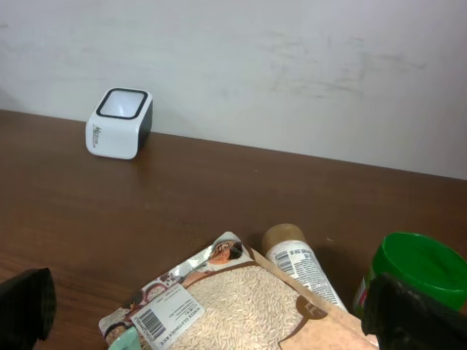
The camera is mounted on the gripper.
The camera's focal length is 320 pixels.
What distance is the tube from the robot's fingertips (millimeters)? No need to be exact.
211
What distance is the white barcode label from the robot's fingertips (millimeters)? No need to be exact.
185
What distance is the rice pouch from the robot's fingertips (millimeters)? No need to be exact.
181
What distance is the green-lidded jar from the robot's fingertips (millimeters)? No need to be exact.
221
